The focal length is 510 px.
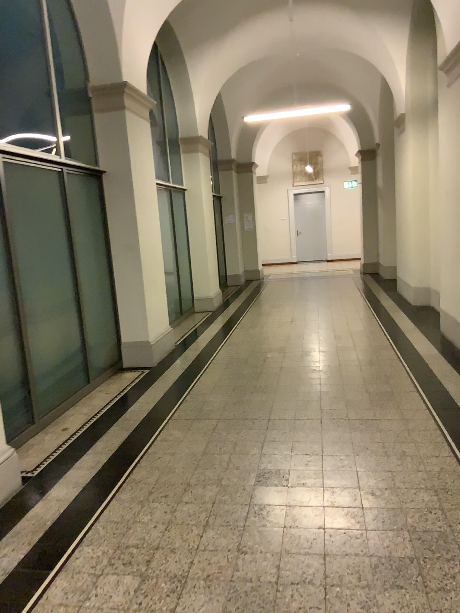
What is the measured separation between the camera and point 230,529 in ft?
8.43

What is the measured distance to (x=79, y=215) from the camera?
491 centimetres

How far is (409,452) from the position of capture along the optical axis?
320 cm

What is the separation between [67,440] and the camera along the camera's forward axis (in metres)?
3.81

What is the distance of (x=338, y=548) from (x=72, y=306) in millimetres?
3277

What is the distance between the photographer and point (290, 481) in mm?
2980

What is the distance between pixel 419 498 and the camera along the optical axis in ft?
8.83

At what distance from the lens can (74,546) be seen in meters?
2.51

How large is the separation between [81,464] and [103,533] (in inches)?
35.0

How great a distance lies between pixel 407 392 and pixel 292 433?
121cm

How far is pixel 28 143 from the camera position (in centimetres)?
403

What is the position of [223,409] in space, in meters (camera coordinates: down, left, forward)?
(0.92, 0.05, 4.25)

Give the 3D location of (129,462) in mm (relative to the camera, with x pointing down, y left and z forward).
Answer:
(1076, 660, 3375)

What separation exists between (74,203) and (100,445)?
2323mm

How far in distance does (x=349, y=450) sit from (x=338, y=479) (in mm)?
381

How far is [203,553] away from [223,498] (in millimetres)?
474

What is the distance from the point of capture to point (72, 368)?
4.71 m

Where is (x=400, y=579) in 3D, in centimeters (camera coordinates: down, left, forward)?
(117, -72, 213)
